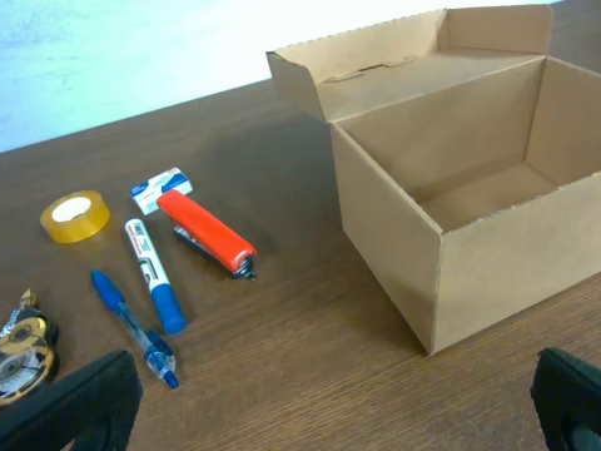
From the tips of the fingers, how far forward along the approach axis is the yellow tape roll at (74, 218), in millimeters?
Approximately 260 millimeters.
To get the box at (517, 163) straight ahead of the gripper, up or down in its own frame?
In gripper coordinates, the vertical direction toward the box at (517, 163) is down.
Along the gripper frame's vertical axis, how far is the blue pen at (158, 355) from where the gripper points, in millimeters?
The up/down offset of the blue pen at (158, 355) from the tool axis, in the gripper's frame, is 117 millimeters down.
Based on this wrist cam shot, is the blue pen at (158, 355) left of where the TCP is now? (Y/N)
Y
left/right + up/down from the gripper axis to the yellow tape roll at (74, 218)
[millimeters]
You'd move 242 millimeters to the left and 82 millimeters down.
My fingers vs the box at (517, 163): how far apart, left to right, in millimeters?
Around 166 millimeters to the right.
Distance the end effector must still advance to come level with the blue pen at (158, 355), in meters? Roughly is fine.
Looks like 0.13 meters.
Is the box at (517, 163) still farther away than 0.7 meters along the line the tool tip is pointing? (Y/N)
N
